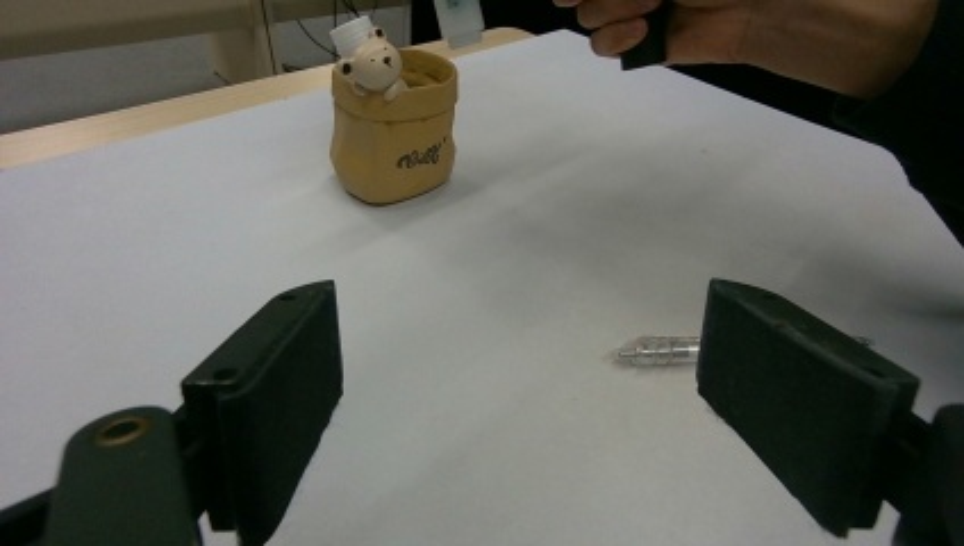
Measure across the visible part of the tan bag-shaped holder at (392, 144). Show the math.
Actual span ≈ 7.2 cm
Opposite edges: (335, 125), (451, 129)
Span in pixels = sqrt((451 - 335)^2 + (129 - 125)^2) = 116 px
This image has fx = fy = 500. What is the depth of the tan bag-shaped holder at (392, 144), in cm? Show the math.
Depth = focal length * actual span / span in pixels = 500 * 7.2 / 116 = 31.0 cm
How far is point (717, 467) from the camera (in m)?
0.214
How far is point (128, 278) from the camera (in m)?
0.259
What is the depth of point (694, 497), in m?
0.202
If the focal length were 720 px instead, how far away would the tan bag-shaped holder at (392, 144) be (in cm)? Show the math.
Depth = focal length * actual span / span in pixels = 720 * 7.2 / 116 = 44.7 cm
